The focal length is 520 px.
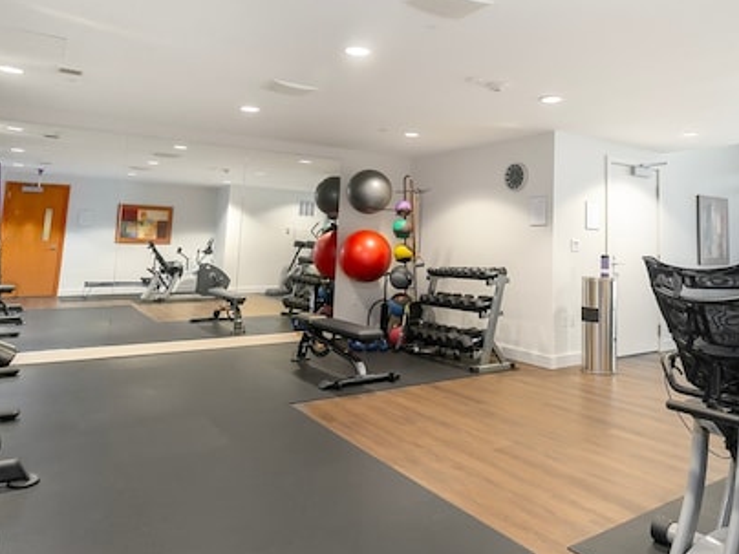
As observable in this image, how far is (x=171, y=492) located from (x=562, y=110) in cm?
409

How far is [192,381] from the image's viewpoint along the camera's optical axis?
4.83 meters

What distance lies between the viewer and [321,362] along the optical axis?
564 cm

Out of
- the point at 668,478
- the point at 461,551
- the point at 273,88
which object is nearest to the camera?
the point at 461,551

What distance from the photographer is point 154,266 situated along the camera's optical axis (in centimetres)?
819

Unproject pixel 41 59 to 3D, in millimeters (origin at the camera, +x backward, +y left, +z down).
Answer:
(-4031, 2249, -1509)

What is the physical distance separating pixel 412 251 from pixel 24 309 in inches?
236

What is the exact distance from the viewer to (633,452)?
2.94 meters

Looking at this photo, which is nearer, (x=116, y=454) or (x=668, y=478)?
(x=668, y=478)

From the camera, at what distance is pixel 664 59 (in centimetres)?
321

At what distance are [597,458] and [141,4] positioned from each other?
3.54 metres

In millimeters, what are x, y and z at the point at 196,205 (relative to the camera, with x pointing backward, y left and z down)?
(-7851, 2392, -998)

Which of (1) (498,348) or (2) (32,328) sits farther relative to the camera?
(2) (32,328)

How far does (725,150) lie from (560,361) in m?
4.12

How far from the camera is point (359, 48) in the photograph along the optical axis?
3378 mm

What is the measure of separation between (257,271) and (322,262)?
1500 mm

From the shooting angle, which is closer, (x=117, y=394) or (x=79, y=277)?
(x=117, y=394)

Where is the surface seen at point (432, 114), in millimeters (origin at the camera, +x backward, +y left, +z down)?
(-4850, -604, -1497)

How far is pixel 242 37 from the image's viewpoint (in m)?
3.36

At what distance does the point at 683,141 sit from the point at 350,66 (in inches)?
160

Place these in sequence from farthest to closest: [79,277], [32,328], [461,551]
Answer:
1. [79,277]
2. [32,328]
3. [461,551]

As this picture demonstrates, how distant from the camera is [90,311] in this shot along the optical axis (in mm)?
8378

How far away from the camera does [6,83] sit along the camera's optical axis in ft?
15.6
